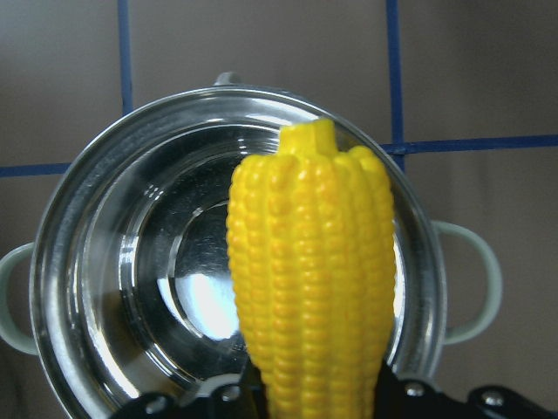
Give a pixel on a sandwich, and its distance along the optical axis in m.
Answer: I don't see a sandwich.
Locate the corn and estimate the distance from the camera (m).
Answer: x=309, y=279, 0.11 m
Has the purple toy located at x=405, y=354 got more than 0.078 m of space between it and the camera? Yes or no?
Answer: I'd need a view that shows the purple toy, and this one doesn't.
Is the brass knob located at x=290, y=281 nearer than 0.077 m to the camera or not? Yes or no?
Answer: The camera can't see the brass knob from here.
